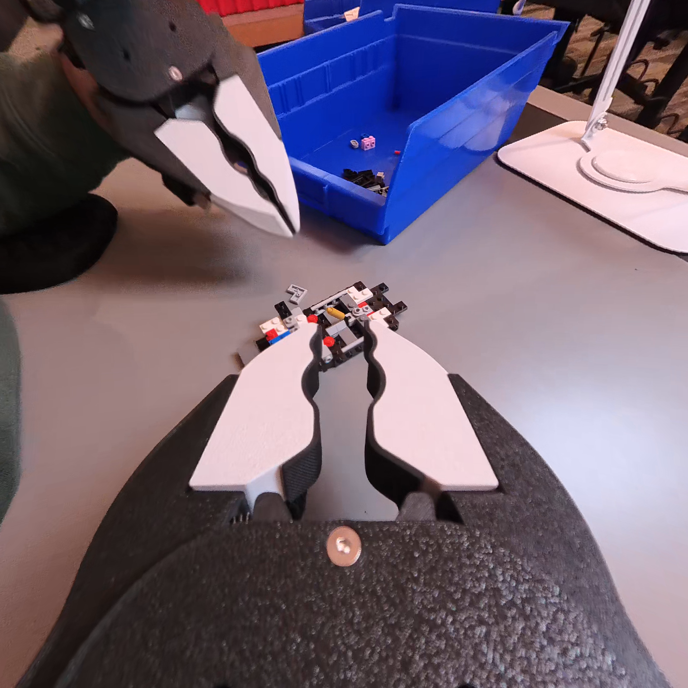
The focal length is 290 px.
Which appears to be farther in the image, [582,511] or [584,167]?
[584,167]

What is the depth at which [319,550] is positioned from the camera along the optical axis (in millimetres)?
49

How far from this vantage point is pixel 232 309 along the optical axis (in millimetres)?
243

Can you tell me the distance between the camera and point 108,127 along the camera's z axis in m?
0.175

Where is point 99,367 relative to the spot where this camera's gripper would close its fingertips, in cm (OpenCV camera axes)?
(-18.5, 2.6, 7.5)

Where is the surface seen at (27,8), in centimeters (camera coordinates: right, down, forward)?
(-16.8, -17.8, 15.3)

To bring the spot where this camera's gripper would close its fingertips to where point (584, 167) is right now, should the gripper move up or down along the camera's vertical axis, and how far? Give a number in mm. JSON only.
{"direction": "up", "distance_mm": 185}

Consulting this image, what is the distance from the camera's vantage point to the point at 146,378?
0.212m

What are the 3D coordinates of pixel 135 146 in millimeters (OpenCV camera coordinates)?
(-118, -112, 164)

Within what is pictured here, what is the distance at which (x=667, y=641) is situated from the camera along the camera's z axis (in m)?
0.128

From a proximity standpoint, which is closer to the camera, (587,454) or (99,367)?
(587,454)

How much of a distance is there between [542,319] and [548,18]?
417.1cm

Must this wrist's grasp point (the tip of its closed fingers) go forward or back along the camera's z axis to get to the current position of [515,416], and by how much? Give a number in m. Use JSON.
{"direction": "forward", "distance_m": 0.040}

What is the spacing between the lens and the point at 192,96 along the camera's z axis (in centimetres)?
17.8

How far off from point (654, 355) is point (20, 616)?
40.2cm

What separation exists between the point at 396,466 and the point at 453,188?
0.344m

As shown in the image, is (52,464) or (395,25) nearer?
(52,464)

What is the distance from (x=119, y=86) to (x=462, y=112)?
0.228 metres

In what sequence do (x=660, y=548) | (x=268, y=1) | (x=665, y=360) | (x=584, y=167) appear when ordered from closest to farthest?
(x=660, y=548) → (x=665, y=360) → (x=584, y=167) → (x=268, y=1)

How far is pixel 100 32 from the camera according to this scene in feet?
0.491

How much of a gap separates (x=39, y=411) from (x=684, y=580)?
38.7 cm

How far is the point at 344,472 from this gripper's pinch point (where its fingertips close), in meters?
0.089

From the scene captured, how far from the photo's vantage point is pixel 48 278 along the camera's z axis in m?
0.263

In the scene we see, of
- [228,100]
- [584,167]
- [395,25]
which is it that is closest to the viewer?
[228,100]

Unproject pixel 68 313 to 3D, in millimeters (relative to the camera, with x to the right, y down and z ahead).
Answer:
(-238, -26, 250)

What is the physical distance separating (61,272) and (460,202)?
1.299 ft

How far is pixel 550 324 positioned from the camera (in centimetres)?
22.0
